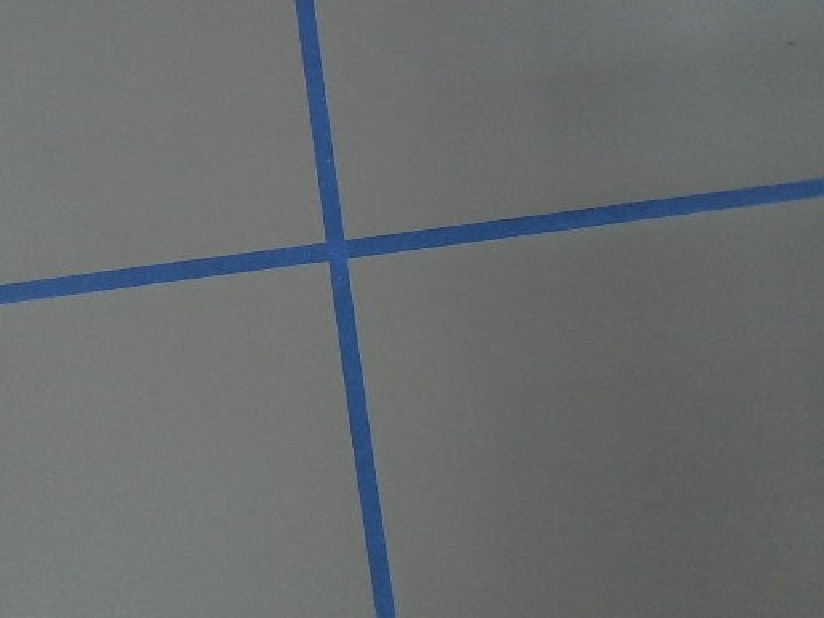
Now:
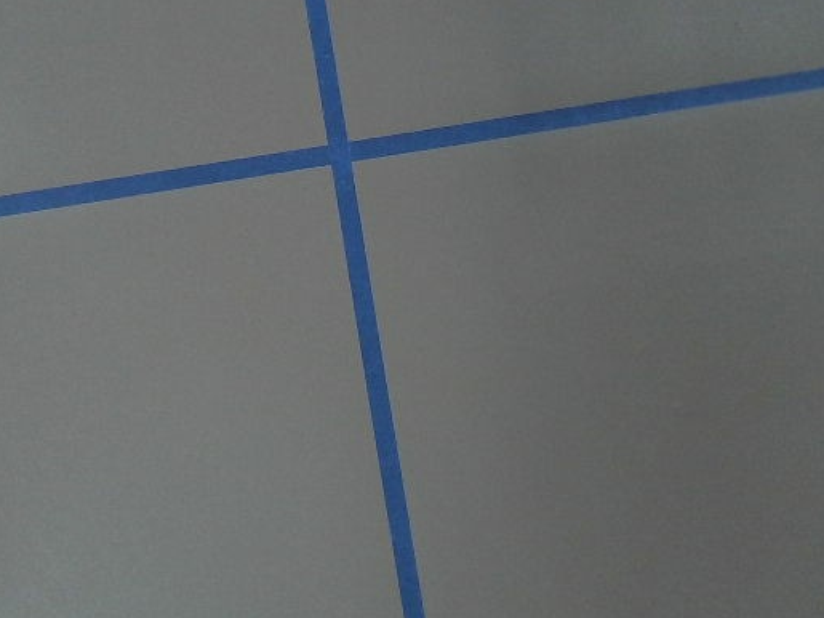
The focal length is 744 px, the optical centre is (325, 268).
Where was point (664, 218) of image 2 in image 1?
[640, 319]
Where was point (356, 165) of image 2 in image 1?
[351, 262]
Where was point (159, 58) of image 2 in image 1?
[170, 156]
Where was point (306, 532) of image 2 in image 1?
[295, 612]
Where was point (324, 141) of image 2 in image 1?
[322, 239]
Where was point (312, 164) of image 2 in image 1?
[311, 259]
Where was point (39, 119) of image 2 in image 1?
[54, 210]
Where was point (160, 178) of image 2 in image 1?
[167, 269]
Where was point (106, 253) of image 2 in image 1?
[113, 339]
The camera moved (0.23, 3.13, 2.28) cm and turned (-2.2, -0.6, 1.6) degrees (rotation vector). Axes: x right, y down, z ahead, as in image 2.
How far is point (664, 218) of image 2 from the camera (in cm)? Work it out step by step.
Same point in image 1: (640, 319)
Lens distortion: small
Without the rotation = (640, 319) rotated by (2.2, 0.6, -1.6) degrees = (650, 282)
Shift in y = 282 - 218 = 64 px
Pixels from centre = 282 - 268 = 14 px
Depth = (focal length * move down - pixels from centre * move ahead) / shift = (744 * 3.13 - 14 * 2.28) / 64 = (2328.72 - 31.92) / 64 = 2296.8 / 64 = 35.9 cm
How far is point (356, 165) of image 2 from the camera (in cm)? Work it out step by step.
Same point in image 1: (351, 262)
Lens distortion: small
Without the rotation = (351, 262) rotated by (2.2, 0.6, -1.6) degrees = (358, 233)
Shift in y = 233 - 165 = 68 px
Pixels from centre = 233 - 268 = -35 px
Depth = (focal length * move down - pixels from centre * move ahead) / shift = (744 * 3.13 - (-35) * 2.28) / 68 = (2328.72 - (-79.8)) / 68 = 2408.52 / 68 = 35.4 cm
